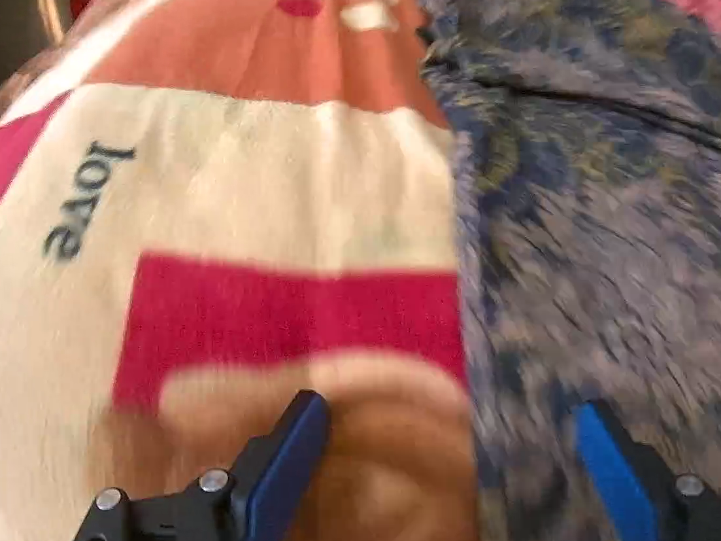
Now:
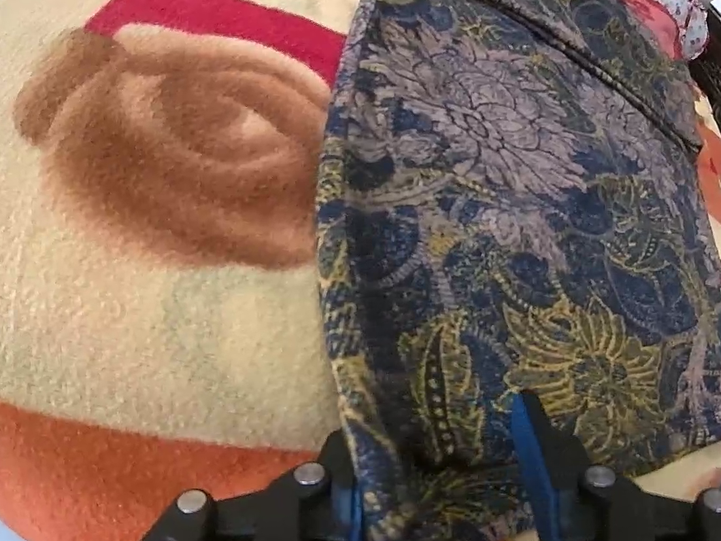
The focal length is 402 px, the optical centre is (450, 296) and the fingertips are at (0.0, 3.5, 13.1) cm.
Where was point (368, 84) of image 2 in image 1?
[511, 373]
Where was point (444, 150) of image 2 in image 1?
[615, 418]
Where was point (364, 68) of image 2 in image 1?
[500, 349]
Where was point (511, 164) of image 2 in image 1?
[681, 379]
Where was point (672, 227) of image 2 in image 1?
out of view
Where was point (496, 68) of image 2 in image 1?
[635, 220]
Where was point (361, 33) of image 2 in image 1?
[476, 276]
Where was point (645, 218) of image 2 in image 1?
out of view
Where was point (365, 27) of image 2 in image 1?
[479, 262]
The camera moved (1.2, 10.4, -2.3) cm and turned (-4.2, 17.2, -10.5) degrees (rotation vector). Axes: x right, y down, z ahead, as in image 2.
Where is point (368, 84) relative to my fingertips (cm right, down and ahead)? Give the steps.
Match in image 1: (511, 373)
Lens distortion: too large to triangulate
Estimated depth: about 15.1 cm
Right of the camera: about -3.5 cm
Down from the camera: about -9.0 cm
From the fingertips = (right, down, depth) - fingertips = (-3.5, -9.0, 15.1) - (0.0, 3.5, 13.1) = (-3.5, -12.5, 2.0) cm
Would closing now pinch that exact spot? no
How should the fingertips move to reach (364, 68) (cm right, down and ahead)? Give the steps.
Match in image 1: (500, 349)
Lens distortion: too large to triangulate
Estimated depth: about 15.3 cm
Right of the camera: about -3.8 cm
Down from the camera: about -10.0 cm
From the fingertips = (right, down, depth) - fingertips = (-3.8, -10.0, 15.3) - (0.0, 3.5, 13.1) = (-3.8, -13.5, 2.2) cm
Would closing now pinch that exact spot? no
